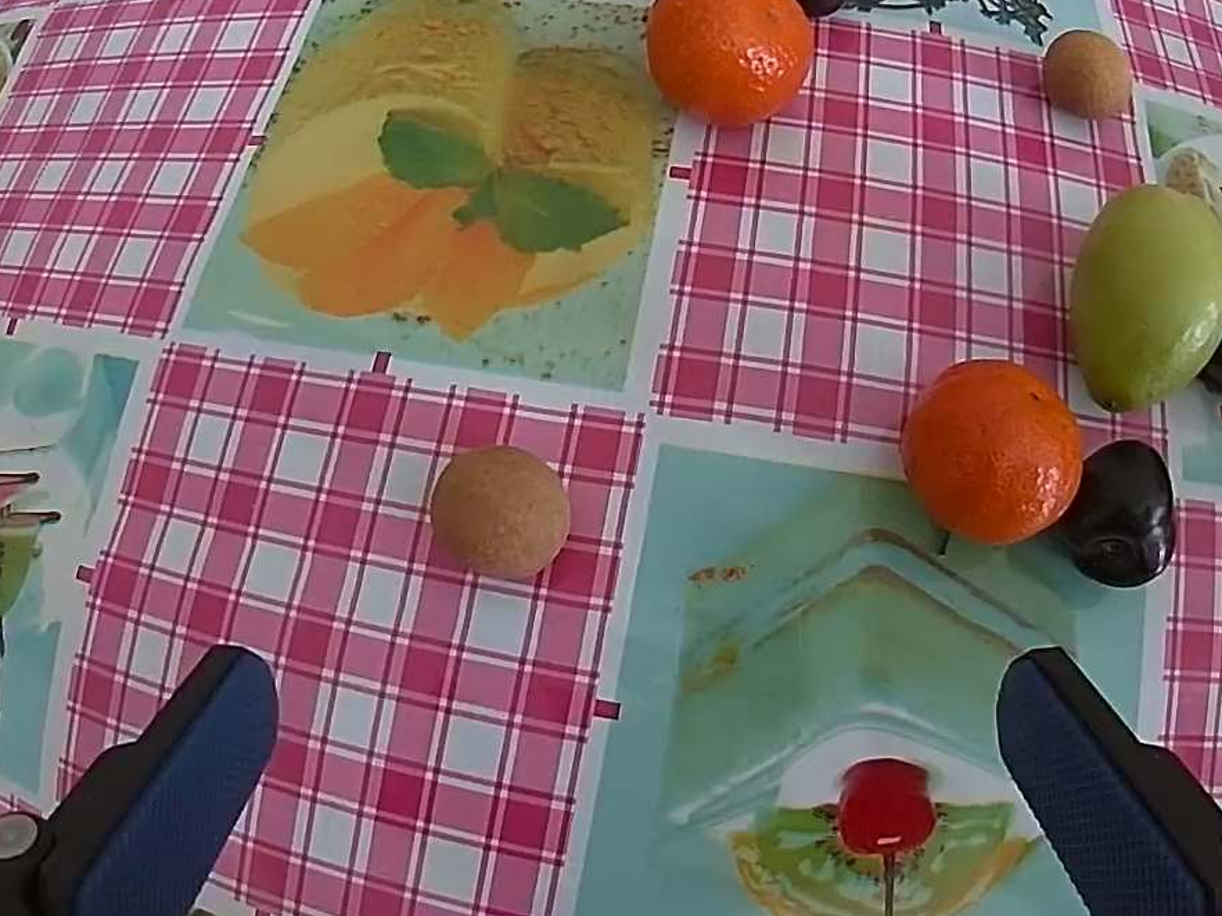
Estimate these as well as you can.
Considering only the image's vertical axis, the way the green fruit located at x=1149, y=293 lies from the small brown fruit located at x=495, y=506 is up.
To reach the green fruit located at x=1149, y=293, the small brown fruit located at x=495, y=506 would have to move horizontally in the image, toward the right.
